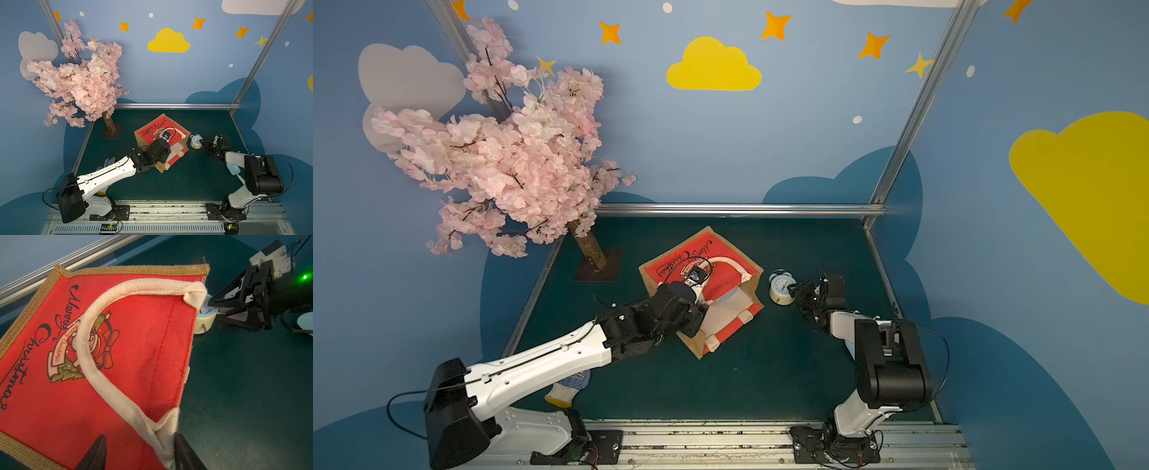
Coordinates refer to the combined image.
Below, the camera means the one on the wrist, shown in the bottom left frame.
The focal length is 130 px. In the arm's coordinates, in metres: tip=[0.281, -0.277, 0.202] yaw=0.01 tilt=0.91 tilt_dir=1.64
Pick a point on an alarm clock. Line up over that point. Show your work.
Alarm clock: at (205, 317)
Going straight down, the gripper lands at: (140, 434)
Offset right in the image ≈ 0.135 m
Offset up in the image ≈ 0.204 m
Image right, in the arm's axes = (cos(yaw), sin(yaw)) = (cos(0.01), sin(0.01)) = (1.000, 0.010)
Image up, in the arm's axes = (-sin(yaw), cos(yaw)) = (-0.010, 1.000)
Move = offset right × image right + offset up × image up = 0.135 × (1.000, 0.010) + 0.204 × (-0.010, 1.000) = (0.133, 0.205) m
New position = tip + move = (0.281, -0.277) + (0.133, 0.205) = (0.414, -0.072) m
Distance to move = √(0.133² + 0.205²) = 0.244 m
Lined up to begin with (within 0.02 m)? 0.244 ≥ 0.02, so no
